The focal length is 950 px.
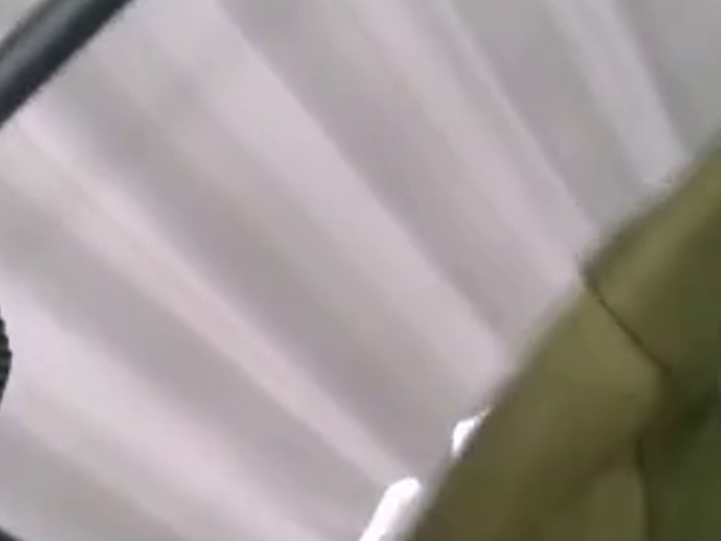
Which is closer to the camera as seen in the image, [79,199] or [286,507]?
[79,199]

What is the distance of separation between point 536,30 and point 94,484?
2.738 feet

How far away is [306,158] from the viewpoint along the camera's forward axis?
1.18 meters

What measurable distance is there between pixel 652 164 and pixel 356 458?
0.62m

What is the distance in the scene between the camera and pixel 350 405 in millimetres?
1380

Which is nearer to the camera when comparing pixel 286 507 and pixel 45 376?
pixel 45 376

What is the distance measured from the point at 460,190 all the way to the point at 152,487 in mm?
597

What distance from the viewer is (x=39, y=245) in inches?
42.04

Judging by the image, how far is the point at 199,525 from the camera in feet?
4.50

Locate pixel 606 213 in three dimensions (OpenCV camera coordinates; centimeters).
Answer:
(35.4, -8.0, 140.8)

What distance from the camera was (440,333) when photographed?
1402 mm

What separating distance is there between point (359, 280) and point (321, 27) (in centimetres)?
35.1

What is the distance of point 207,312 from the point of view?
1214 mm

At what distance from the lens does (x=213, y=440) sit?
1.31 metres

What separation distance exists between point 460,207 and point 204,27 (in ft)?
1.46

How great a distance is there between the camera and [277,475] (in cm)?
139.2

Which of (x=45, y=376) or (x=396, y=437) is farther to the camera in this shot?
(x=396, y=437)

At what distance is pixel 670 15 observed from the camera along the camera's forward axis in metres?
1.32

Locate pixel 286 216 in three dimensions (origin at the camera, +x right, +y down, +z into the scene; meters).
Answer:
(-0.096, -0.067, 1.203)

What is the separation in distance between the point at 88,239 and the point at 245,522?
54.4 centimetres

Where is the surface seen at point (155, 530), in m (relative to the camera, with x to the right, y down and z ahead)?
(-0.300, 0.380, 1.333)
